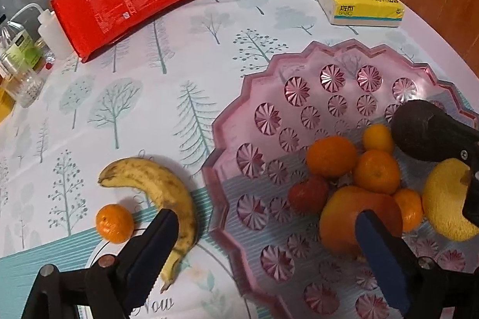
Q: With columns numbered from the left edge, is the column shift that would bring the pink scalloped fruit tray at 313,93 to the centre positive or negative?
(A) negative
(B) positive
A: A
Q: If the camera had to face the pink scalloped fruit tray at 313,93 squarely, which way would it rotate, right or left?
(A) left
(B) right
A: B
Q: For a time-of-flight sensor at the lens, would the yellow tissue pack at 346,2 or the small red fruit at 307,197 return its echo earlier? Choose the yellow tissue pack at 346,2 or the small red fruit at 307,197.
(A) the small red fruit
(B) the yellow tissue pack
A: A
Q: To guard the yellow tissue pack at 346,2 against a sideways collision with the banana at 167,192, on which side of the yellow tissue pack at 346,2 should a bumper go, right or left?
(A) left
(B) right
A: A
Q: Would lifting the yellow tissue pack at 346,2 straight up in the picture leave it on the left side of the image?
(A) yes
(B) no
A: B
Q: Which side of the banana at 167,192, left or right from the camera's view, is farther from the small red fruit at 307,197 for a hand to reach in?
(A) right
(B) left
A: B
